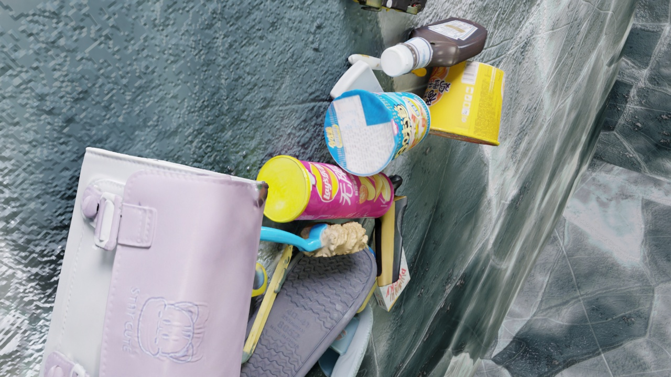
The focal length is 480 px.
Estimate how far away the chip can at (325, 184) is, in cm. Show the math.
Edges: (267, 190), (393, 184)
Real size across the view ≈ 15.5 cm
Size in the image = √((393 − 267)² + (190 − 184)²) = 126 px
Distance = focal length × real size ÷ size in the image = 480 × 15.5 ÷ 126 = 59.0 cm
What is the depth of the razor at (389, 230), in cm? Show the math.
Edges: (394, 174), (382, 286)
Real size across the view ≈ 16.9 cm
Size in the image = √((394 − 382)² + (286 − 174)²) = 113 px
Distance = focal length × real size ÷ size in the image = 480 × 16.9 ÷ 113 = 71.8 cm
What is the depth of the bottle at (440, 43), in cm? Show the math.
Edges: (380, 64), (487, 30)
Real size across the view ≈ 15.1 cm
Size in the image = √((487 − 380)² + (64 − 30)²) = 112 px
Distance = focal length × real size ÷ size in the image = 480 × 15.1 ÷ 112 = 64.7 cm
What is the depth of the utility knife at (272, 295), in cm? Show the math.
Edges: (298, 236), (242, 364)
Real size across the view ≈ 17.0 cm
Size in the image = √((298 − 242)² + (364 − 236)²) = 140 px
Distance = focal length × real size ÷ size in the image = 480 × 17.0 ÷ 140 = 58.3 cm
